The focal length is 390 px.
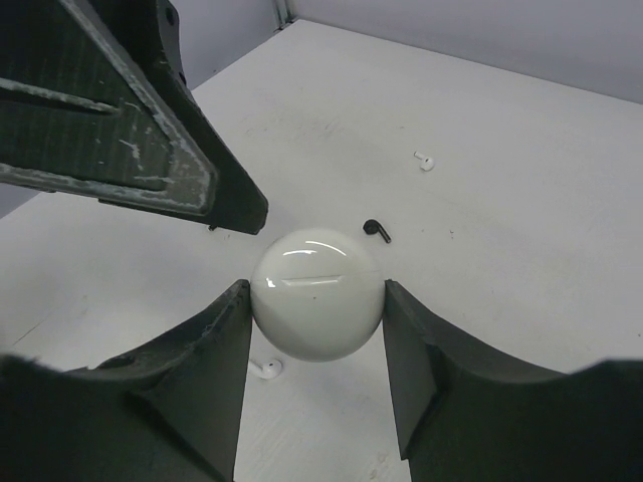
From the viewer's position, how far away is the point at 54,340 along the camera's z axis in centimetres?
38.4

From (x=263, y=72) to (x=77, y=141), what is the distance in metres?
0.59

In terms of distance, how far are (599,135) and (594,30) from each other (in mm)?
134

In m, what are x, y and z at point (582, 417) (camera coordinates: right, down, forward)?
(0.028, 0.019, 0.042)

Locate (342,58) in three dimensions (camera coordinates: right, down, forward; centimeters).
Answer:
(3.1, -29.8, 62.6)

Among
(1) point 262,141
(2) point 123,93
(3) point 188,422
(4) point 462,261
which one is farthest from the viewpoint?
(1) point 262,141

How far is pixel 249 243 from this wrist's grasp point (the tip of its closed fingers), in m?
0.28

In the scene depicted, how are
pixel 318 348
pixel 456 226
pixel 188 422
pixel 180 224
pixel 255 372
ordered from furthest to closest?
1. pixel 180 224
2. pixel 456 226
3. pixel 255 372
4. pixel 318 348
5. pixel 188 422

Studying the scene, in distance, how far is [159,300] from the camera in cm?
39.4

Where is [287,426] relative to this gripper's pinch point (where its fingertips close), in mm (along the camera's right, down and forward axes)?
(-26, 125, 155)

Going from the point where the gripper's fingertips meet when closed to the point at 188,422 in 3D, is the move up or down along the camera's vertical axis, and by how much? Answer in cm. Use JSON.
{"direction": "down", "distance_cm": 1.7}

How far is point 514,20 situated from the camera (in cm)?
51.6

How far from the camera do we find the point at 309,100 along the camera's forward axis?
1.863ft

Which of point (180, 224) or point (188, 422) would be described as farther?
point (180, 224)

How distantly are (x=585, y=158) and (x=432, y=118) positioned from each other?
0.18 m

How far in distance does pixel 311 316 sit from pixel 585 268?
32.0 cm

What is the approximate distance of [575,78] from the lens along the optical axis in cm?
51.4

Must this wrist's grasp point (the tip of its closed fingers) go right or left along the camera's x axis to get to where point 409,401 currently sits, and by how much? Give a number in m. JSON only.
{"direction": "right", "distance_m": 0.025}

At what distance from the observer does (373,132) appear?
0.50m

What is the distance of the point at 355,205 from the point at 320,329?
30.9 cm

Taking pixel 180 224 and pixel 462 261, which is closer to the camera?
pixel 462 261

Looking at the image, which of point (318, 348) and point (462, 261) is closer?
point (318, 348)

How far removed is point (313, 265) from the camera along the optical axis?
5.28 inches

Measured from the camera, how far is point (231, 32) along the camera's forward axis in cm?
73.4

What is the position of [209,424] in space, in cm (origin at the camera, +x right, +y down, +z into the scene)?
(-2.6, 4.1, 8.9)

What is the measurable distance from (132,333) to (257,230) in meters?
0.28

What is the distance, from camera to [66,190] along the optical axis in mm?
104
